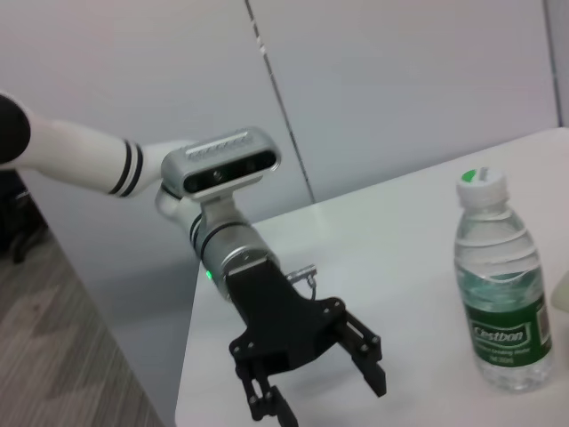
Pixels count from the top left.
I'd like the real length of the bottle, please. Spell it out.
eighteen centimetres
What distance separates the bottle from the camera? Spell it out.
thirty-eight centimetres
